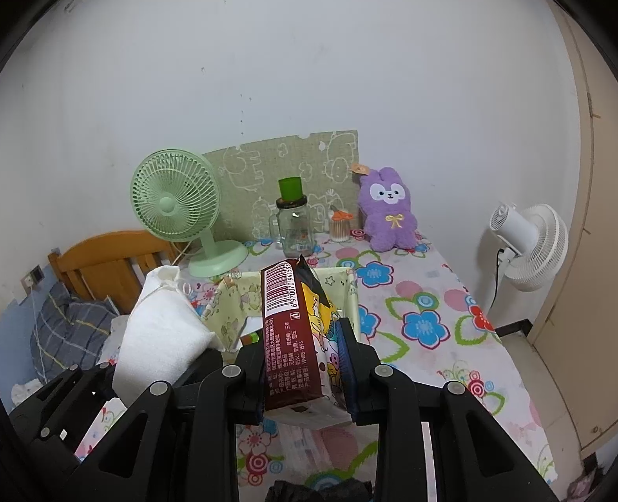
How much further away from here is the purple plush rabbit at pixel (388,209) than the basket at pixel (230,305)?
19.8 cm.
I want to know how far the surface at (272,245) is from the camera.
66.8 cm.
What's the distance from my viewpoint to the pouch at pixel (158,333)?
10.6 cm.
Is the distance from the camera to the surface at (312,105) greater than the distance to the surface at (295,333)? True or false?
True.
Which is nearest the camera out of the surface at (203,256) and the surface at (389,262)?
The surface at (389,262).
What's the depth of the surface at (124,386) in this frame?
8.5 cm.
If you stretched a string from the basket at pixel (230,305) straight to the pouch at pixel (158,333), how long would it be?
24.8 cm.
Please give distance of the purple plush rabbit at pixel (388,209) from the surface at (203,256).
49.6 cm.
